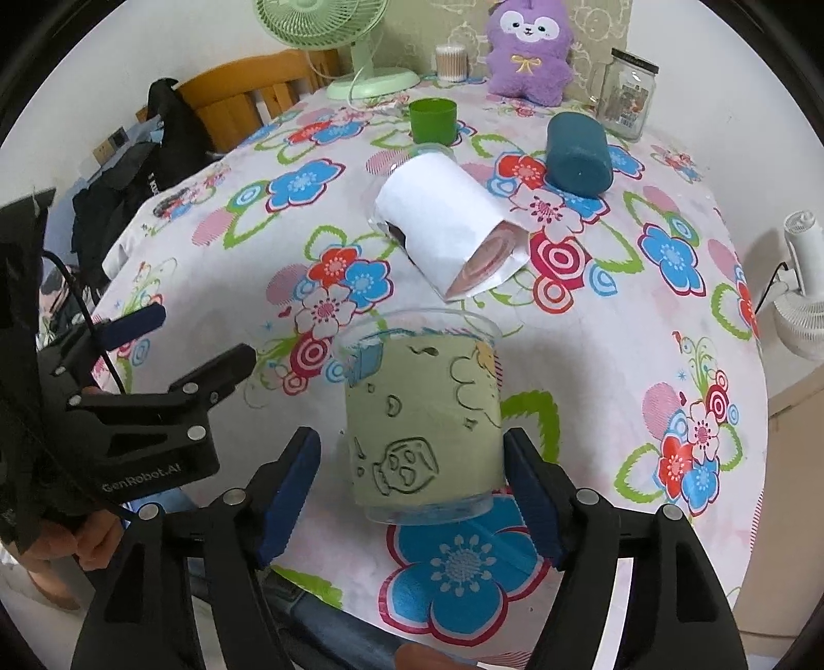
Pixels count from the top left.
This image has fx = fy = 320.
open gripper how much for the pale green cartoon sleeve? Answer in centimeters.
5.7 cm.
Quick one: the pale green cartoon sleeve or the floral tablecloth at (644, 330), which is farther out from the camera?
The floral tablecloth.
